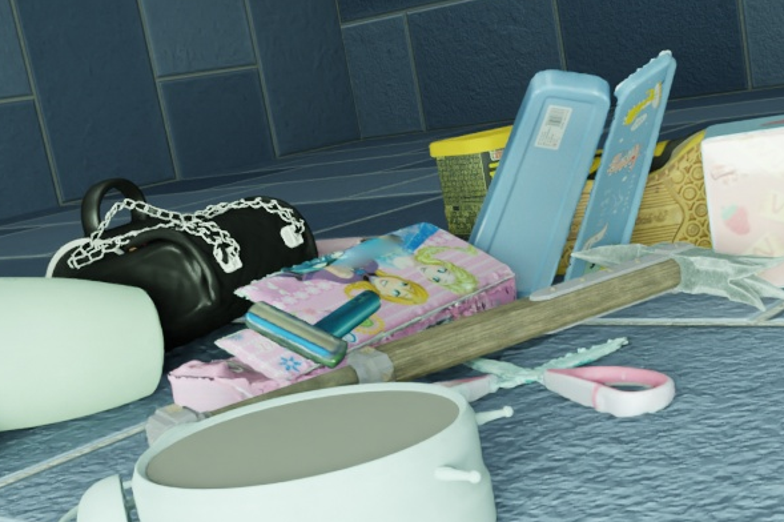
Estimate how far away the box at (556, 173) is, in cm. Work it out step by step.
Edge pixels: (670, 52), (519, 293)
Physical span parallel to the image plane ≈ 19.3 cm
Span in the image = √((670 − 519)² + (293 − 52)²) = 284 px
Focal length ≈ 1220 px
Distance from the camera = focal length × physical span / span in the image = 1220 × 19.3 / 284 = 82.9 cm
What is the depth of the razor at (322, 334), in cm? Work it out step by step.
Edge pixels: (243, 320), (380, 306)
Physical span parallel to the image plane ≈ 6.2 cm
Span in the image = √((380 − 243)² + (320 − 306)²) = 138 px
Distance from the camera = focal length × physical span / span in the image = 1220 × 6.2 / 138 = 54.8 cm
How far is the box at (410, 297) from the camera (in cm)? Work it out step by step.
Edge pixels: (169, 384), (500, 261)
Physical span parallel to the image plane ≈ 19.6 cm
Span in the image = √((500 − 169)² + (384 − 261)²) = 353 px
Distance from the camera = focal length × physical span / span in the image = 1220 × 19.6 / 353 = 67.7 cm
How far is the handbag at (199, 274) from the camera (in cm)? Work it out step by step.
Edge pixels: (52, 257), (314, 257)
Physical span parallel to the image plane ≈ 17.8 cm
Span in the image = 314 − 52 = 262 px
Distance from the camera = focal length × physical span / span in the image = 1220 × 17.8 / 262 = 82.9 cm
